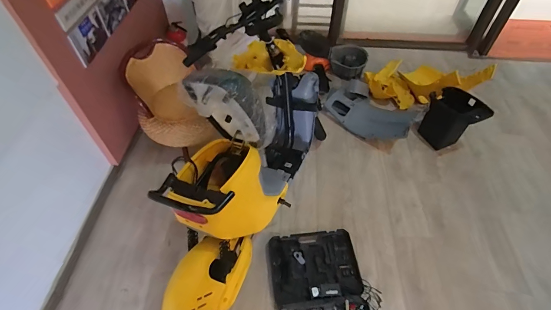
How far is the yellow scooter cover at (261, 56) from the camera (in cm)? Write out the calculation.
Edge pixels: (233, 56), (306, 63)
True size ≈ 32.6 cm
Apparent size = √((306 - 233)² + (63 - 56)²) = 73 px
Focal length ≈ 310 px
Distance from the camera = focal length · true size / apparent size = 310 · 32.6 / 73 = 138.4 cm
